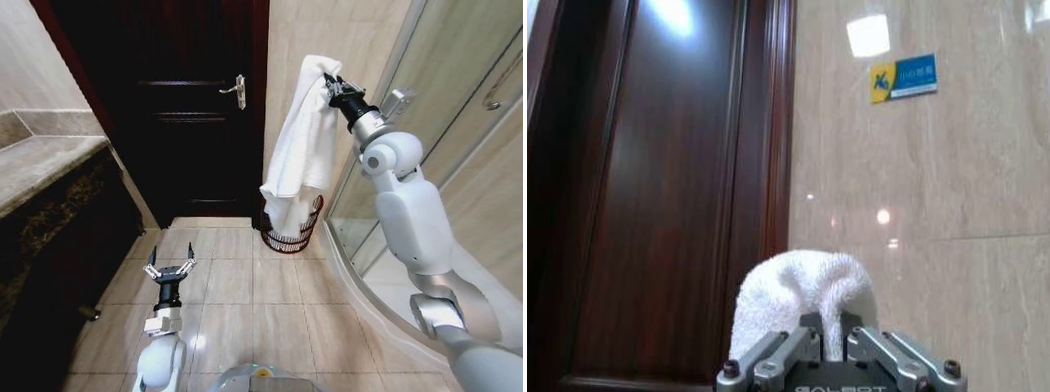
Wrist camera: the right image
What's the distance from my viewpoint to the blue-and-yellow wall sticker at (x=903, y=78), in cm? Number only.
61.6
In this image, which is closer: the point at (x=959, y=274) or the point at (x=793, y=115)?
point at (x=959, y=274)
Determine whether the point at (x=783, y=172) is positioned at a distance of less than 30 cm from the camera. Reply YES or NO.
NO
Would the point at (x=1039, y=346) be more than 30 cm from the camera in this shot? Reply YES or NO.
YES
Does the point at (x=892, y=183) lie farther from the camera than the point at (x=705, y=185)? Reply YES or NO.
NO
